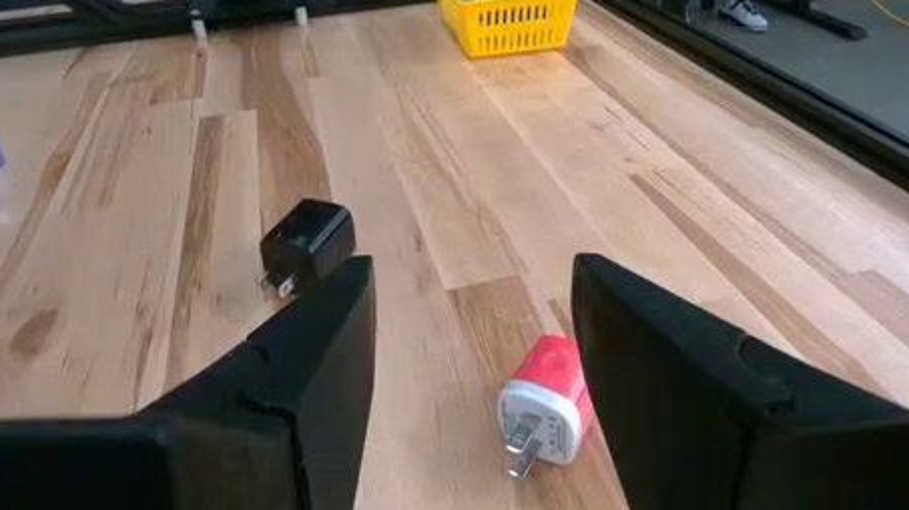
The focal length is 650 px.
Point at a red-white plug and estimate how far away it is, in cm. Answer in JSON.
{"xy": [542, 406], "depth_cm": 22.0}
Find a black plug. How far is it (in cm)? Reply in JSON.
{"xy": [312, 239], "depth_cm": 31.3}
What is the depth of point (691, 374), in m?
0.069
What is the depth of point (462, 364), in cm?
28.2
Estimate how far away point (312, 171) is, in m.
0.438
